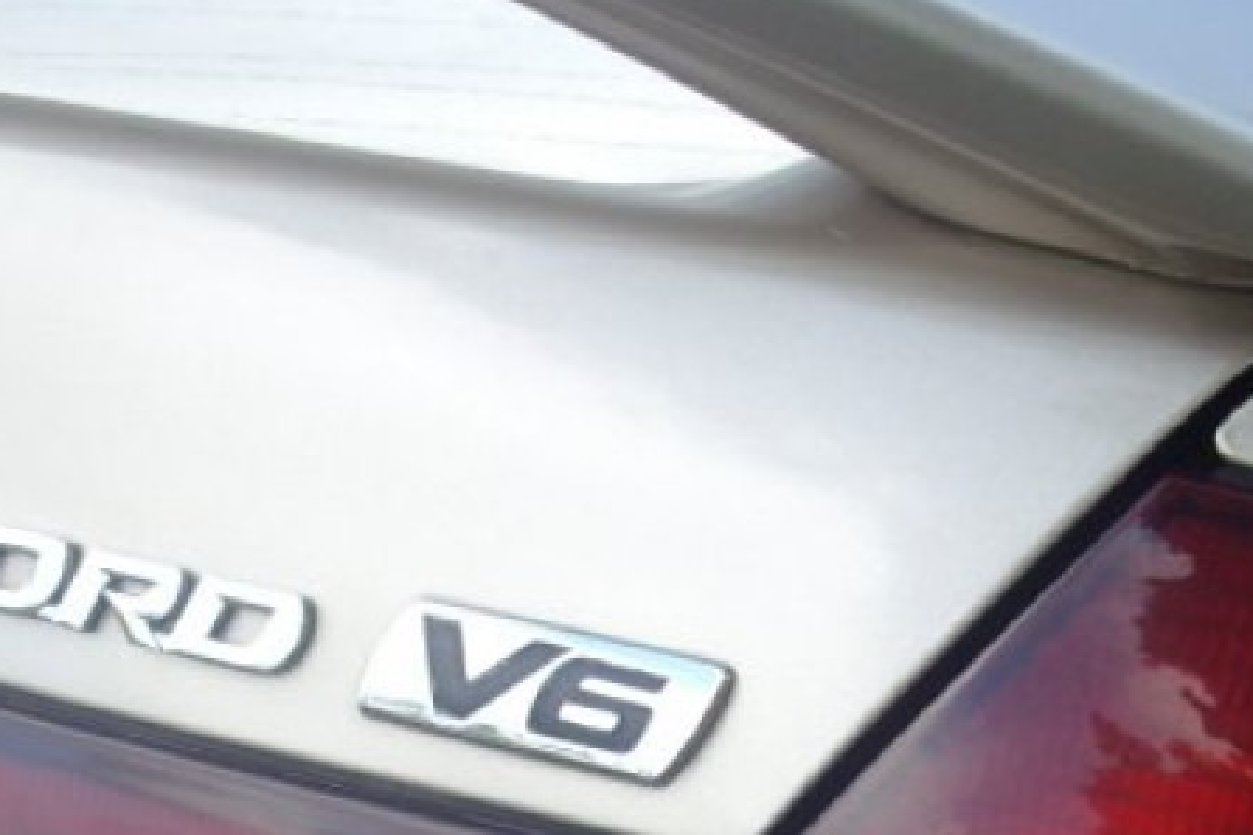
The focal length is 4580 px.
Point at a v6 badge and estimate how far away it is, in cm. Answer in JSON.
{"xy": [543, 690], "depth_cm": 100.9}
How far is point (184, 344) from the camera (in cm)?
107.3
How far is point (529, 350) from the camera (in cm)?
104.2
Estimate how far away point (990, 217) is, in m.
1.03
